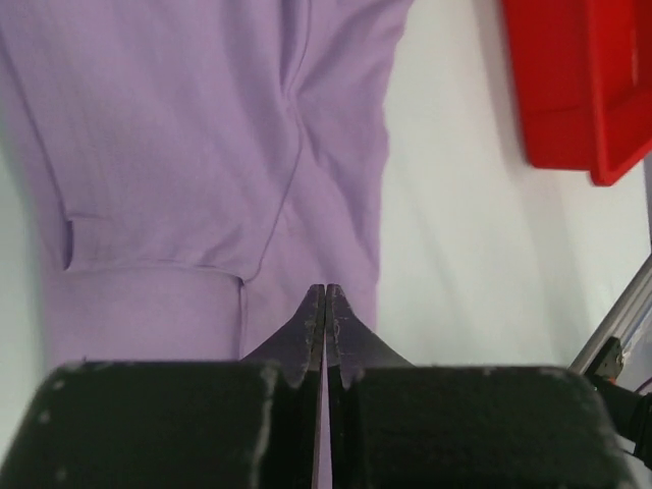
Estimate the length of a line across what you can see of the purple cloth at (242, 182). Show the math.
True span ≈ 21.6 cm
Endpoints: (26, 182), (380, 182)
Span in pixels = 380 − 26 = 354 px
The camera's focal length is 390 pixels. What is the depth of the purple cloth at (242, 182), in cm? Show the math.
Depth = focal length × true span ÷ span in pixels = 390 × 21.6 ÷ 354 = 23.8 cm
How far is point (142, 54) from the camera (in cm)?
20.2
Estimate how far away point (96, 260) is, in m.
0.201
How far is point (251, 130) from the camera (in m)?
0.239
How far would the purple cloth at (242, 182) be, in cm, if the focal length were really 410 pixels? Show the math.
Depth = focal length × true span ÷ span in pixels = 410 × 21.6 ÷ 354 = 25.0 cm
